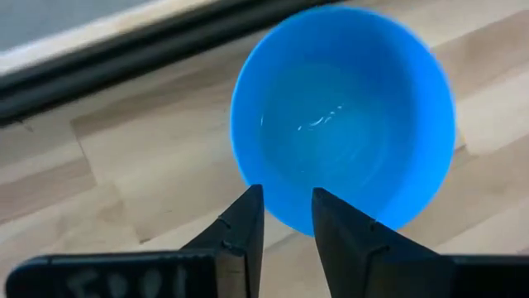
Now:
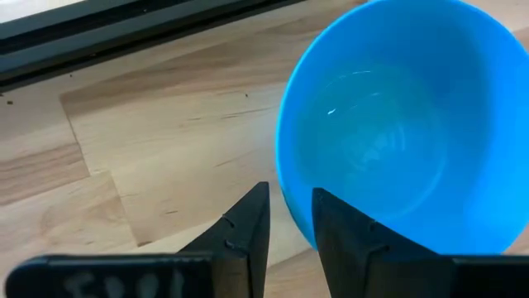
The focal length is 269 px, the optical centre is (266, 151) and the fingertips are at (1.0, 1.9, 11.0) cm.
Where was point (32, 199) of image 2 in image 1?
[50, 207]
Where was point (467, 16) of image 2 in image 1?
[387, 26]
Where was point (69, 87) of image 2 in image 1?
[79, 113]
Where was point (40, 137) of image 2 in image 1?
[55, 155]
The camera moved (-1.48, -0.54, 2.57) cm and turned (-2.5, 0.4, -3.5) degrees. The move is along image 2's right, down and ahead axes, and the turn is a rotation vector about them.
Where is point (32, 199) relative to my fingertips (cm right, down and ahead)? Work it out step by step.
Match in image 1: (50, 207)
Lens distortion: small
With the camera's turn undone = (50, 207) rotated by (2.5, -0.4, 3.5) degrees = (46, 182)
Shift in y = 182 - 199 = -17 px
Pixels from centre = 182 - 151 = 31 px
Depth = (focal length * move down - pixels from centre * move ahead) / shift = (269 * (-0.54) - 31 * 2.57) / (-17) = (-145.26 - 79.67) / (-17) = -224.93 / (-17) = 13.2 cm
Right of the camera: about -11.7 cm
Down from the camera: about 2.4 cm
From the fingertips = (right, down, depth) - fingertips = (-11.7, 2.4, 13.2) - (1.0, 1.9, 11.0) = (-12.7, 0.5, 2.2) cm
Between the fingers? no
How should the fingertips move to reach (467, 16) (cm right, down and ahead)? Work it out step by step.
Match in image 1: (387, 26)
Lens distortion: small
With the camera's turn undone = (387, 26) rotated by (2.5, -0.4, 3.5) degrees = (395, 20)
Shift in x = 395 - 467 = -72 px
Pixels from centre = 395 - 266 = 129 px
Depth = (focal length * move right - pixels from centre * move ahead) / shift = (269 * (-1.48) - 129 * 2.57) / (-72) = (-398.12 - 331.53) / (-72) = -729.65 / (-72) = 10.1 cm
Right of the camera: about 7.7 cm
Down from the camera: about -5.2 cm
From the fingertips = (right, down, depth) - fingertips = (7.7, -5.2, 10.1) - (1.0, 1.9, 11.0) = (6.7, -7.1, -0.9) cm
Between the fingers? no
